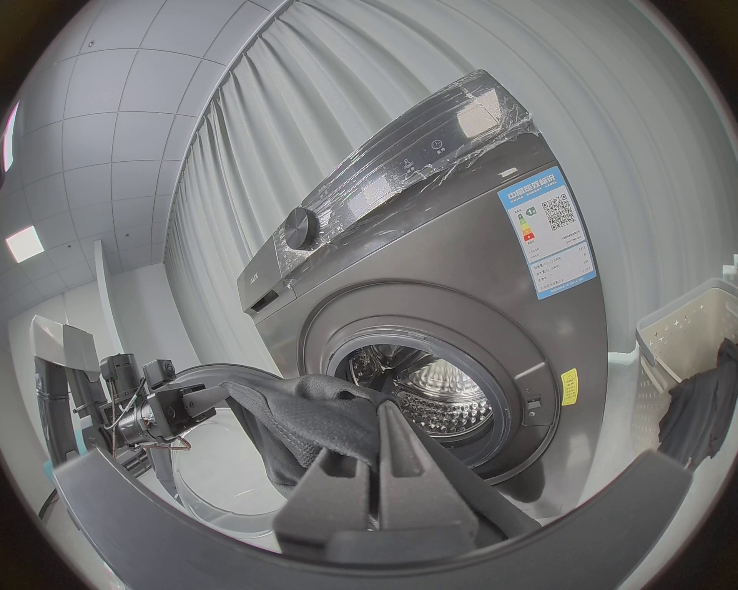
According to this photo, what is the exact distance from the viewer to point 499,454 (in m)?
0.229

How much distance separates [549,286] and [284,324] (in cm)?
41.3

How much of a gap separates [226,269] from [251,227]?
57.7 cm

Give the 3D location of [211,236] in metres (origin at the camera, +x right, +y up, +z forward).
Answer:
(-1.408, 0.520, 1.445)

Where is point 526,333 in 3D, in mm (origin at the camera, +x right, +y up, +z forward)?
(165, -41, 176)

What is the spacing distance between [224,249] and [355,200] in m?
1.618

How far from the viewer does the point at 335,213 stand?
23.7cm

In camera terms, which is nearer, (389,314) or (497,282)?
(497,282)

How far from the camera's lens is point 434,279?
8.26 inches

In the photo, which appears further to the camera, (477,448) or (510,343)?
(477,448)

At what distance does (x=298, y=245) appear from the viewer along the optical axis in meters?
0.262

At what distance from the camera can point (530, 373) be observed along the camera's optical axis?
0.186 metres

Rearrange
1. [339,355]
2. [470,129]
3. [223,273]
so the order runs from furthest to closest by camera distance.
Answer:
[223,273], [339,355], [470,129]

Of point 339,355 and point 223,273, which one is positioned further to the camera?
point 223,273

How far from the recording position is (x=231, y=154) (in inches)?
42.65

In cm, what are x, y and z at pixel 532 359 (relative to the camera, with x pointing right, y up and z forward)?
(18.3, -7.4, 18.0)

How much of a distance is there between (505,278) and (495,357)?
97 millimetres

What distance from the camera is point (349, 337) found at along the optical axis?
30.1cm

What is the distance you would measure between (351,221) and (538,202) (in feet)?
0.641

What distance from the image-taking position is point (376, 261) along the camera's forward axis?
235 mm

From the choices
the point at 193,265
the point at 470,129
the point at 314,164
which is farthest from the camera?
the point at 193,265

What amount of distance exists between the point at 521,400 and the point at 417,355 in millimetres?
407

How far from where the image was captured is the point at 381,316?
26.9 centimetres
